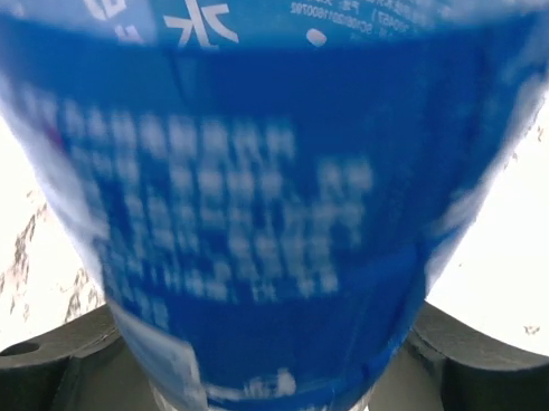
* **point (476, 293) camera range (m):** 0.32
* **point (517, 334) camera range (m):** 0.31
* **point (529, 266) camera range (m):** 0.32
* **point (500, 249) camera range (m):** 0.33
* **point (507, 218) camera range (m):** 0.34
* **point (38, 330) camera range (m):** 0.29
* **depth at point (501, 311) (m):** 0.31
